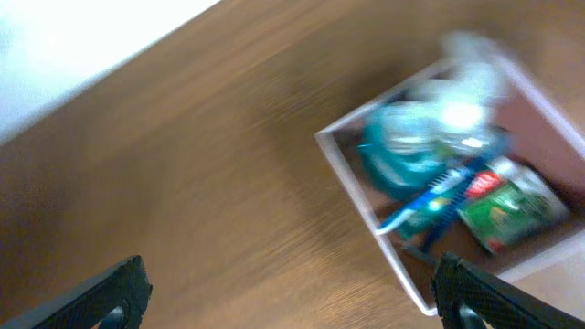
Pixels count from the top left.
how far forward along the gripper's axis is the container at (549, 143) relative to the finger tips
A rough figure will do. Looks like 20 centimetres.
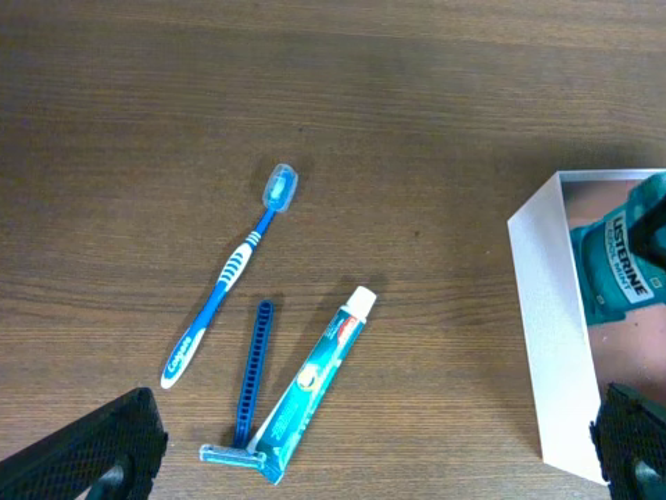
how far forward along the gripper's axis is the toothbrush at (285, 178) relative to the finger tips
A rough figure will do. Looks like 27 centimetres.
